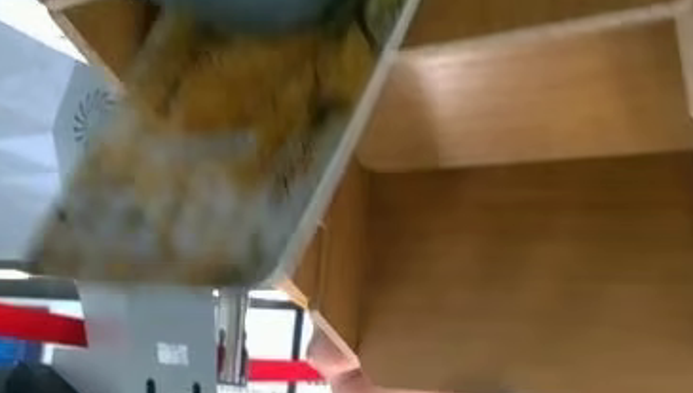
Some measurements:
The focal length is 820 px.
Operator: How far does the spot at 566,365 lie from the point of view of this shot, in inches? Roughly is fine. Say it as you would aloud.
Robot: Nine inches
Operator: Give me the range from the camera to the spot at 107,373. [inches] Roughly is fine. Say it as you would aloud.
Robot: Forty-four inches
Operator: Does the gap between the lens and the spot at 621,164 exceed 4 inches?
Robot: Yes
